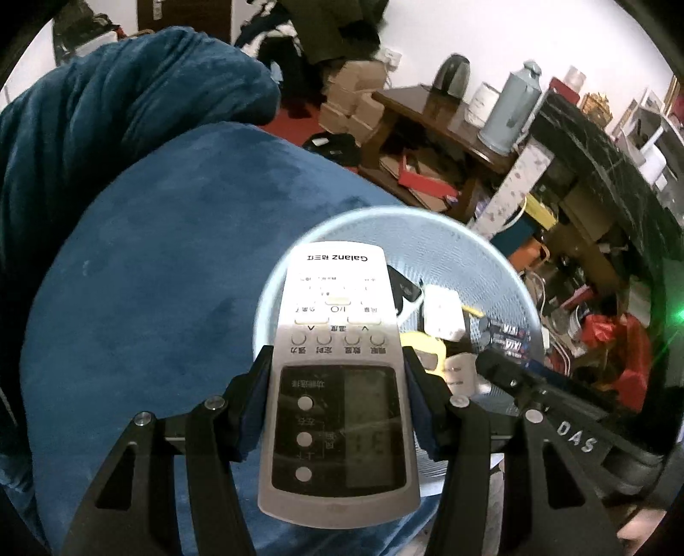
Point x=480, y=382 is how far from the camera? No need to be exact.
19 cm
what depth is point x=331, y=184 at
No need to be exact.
37 cm
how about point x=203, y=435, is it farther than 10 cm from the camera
No
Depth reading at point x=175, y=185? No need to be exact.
34 cm
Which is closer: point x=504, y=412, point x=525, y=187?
Point x=504, y=412
